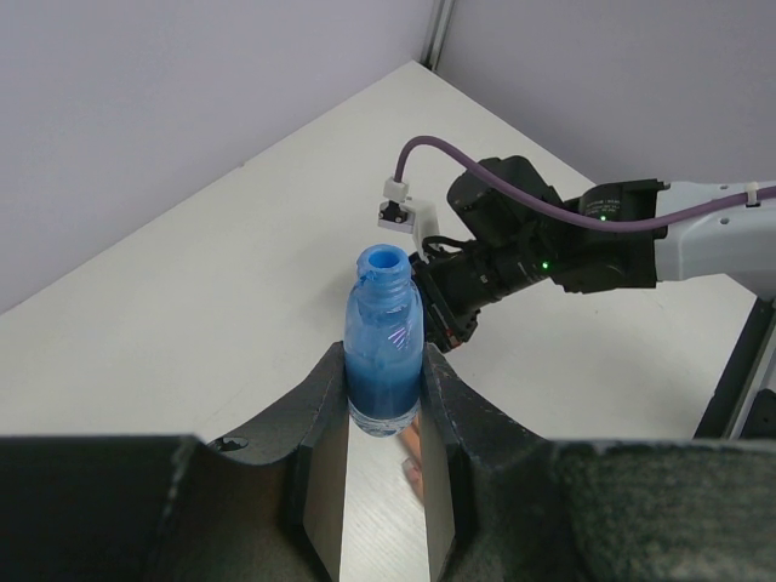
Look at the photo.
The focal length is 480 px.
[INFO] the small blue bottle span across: 1.9 cm.
